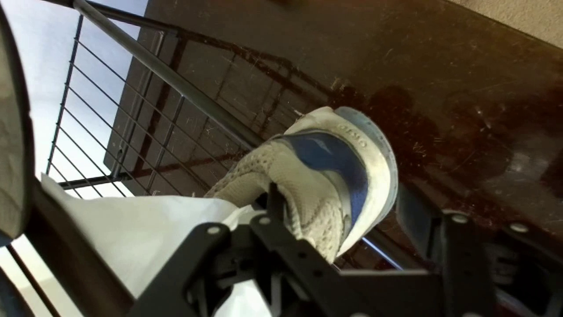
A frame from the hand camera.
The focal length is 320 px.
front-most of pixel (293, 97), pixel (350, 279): Pixel (350, 279).
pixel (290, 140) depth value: 17.1 centimeters.
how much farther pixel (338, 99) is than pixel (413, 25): 5.2 centimeters.
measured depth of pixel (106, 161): 62.0 centimeters.
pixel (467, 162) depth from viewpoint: 32.7 centimeters.
